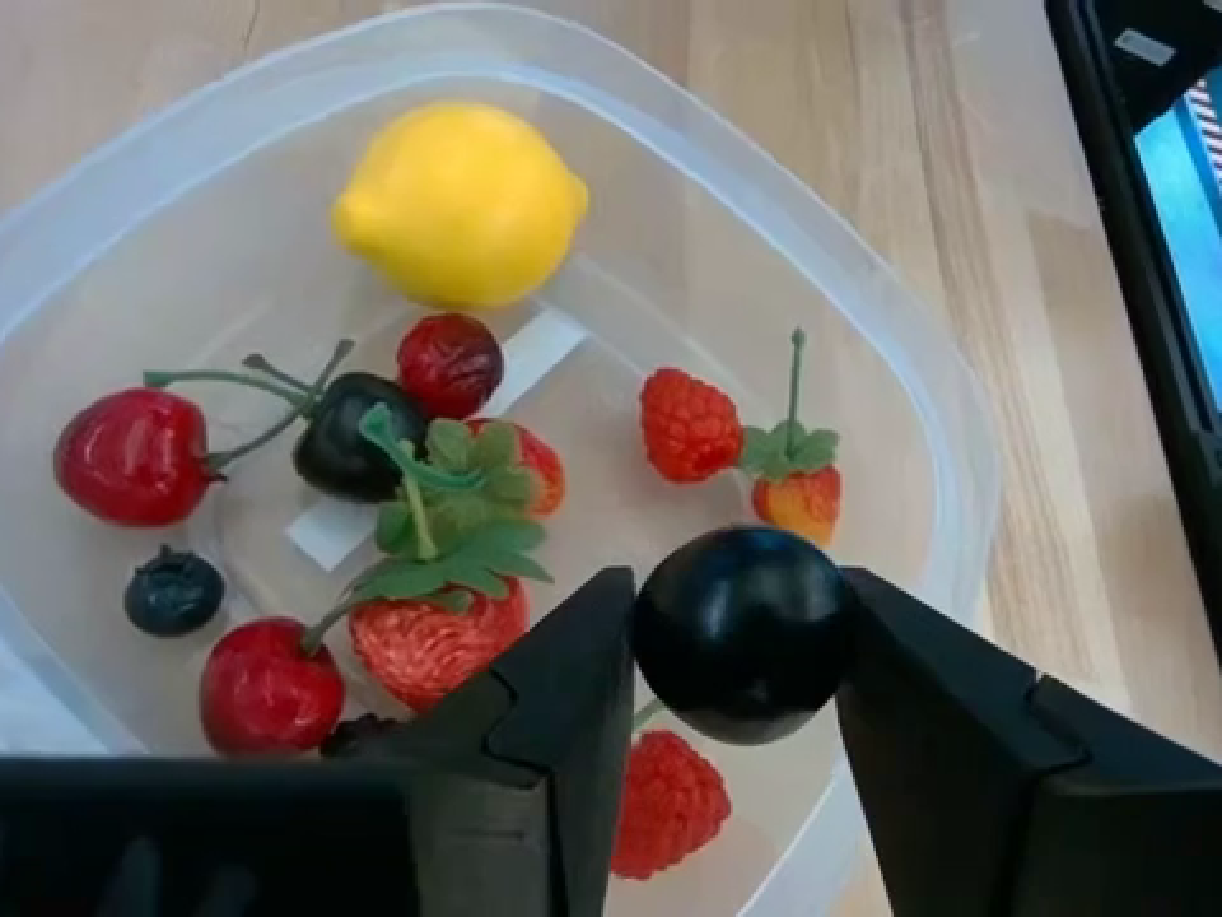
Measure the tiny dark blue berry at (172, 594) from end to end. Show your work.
Physical span ≈ 1.5 cm
Edges: (143, 565), (204, 626)
Apparent span = √((204 − 143)² + (626 − 565)²) = 86 px
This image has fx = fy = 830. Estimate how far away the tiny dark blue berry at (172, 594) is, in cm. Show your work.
Depth = focal length × physical span ÷ apparent span = 830 × 1.5 ÷ 86 = 14.5 cm
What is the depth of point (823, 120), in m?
0.293
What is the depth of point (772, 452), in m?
0.194
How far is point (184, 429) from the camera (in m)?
0.147
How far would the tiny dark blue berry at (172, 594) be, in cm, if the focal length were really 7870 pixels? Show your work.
Depth = focal length × physical span ÷ apparent span = 7870 × 1.5 ÷ 86 = 137.3 cm
